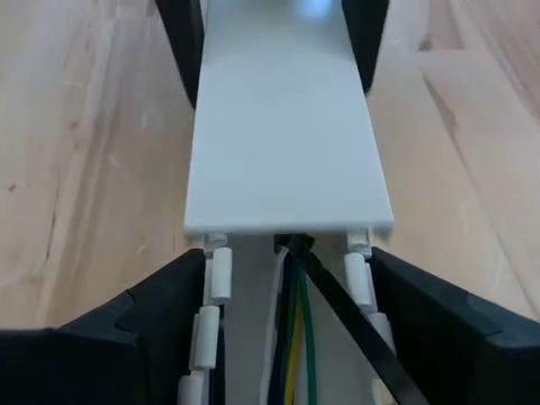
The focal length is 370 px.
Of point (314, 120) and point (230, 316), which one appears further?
point (230, 316)

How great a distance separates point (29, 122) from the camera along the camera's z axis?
0.169 metres

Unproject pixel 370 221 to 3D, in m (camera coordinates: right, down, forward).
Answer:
(0.023, 0.004, 0.086)

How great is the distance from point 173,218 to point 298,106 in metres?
0.070

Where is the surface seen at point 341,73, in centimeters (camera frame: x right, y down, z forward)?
(2.2, -4.0, 11.4)

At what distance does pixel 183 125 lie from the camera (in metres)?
0.172

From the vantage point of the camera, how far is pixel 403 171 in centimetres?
16.4

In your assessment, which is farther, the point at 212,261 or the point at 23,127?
the point at 23,127

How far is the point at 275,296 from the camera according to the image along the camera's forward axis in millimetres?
127

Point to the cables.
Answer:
[295,342]

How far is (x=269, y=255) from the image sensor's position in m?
0.134

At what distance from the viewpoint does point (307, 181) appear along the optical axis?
9.1 cm

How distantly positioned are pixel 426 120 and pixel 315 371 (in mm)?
129

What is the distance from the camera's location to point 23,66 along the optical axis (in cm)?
18.9

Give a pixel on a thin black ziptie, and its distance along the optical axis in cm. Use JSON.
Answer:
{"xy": [360, 327], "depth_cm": 7.9}

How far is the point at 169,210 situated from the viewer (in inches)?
5.78

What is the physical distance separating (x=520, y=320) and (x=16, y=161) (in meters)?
0.186

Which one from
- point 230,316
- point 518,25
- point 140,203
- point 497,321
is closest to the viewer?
point 497,321

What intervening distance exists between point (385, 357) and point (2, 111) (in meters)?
0.199
